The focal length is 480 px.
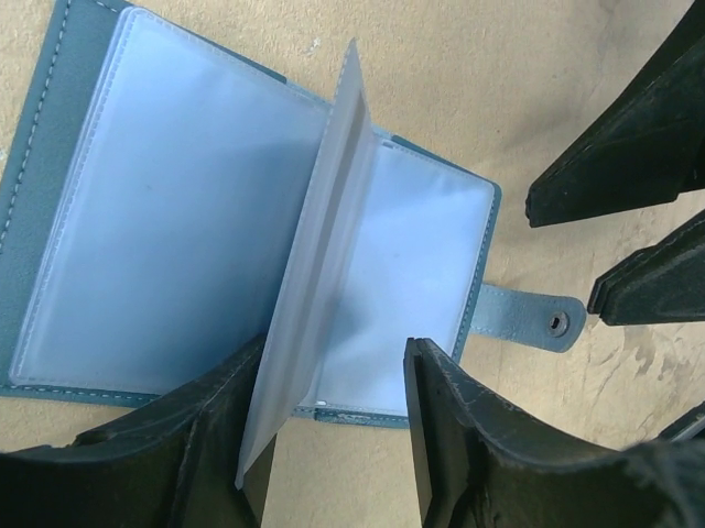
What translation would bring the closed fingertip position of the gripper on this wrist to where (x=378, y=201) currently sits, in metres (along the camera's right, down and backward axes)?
(0.011, -0.046, -0.016)

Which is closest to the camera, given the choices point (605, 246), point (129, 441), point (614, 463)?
point (614, 463)

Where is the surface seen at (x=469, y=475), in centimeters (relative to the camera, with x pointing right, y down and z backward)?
(1.7, 3.0, -6.7)

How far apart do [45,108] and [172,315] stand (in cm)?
6.1

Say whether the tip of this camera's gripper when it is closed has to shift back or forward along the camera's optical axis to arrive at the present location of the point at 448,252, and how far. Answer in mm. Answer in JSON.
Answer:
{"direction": "forward", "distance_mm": 34}

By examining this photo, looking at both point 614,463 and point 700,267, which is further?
point 700,267

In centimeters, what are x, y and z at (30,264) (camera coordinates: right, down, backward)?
(-8.0, 0.0, -12.0)

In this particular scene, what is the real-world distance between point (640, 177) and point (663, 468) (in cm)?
14.6

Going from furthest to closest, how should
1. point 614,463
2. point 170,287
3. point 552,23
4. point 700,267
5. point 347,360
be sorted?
point 552,23
point 347,360
point 170,287
point 700,267
point 614,463

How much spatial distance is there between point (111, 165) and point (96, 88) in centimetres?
1.9

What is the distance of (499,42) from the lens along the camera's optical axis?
18.9 cm

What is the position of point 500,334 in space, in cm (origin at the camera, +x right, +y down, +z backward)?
(6.4, 3.1, -20.4)

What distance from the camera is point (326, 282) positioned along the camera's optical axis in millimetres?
150

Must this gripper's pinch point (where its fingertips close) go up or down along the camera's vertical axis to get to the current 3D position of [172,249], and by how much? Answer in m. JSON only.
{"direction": "up", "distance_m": 0.029}

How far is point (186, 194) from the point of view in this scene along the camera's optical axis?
0.13 meters

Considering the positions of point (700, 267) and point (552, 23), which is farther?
point (552, 23)

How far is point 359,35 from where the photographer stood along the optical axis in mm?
159

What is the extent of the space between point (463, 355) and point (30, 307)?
156 millimetres

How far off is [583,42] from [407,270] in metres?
0.14

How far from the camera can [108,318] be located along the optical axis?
129 millimetres

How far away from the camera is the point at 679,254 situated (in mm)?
108

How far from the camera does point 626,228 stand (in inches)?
9.91

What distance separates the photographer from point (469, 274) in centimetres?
19.0

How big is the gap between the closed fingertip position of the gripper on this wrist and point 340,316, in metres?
0.02

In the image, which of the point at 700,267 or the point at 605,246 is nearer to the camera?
the point at 700,267

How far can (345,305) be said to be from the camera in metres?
0.16

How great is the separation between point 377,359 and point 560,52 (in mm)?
157
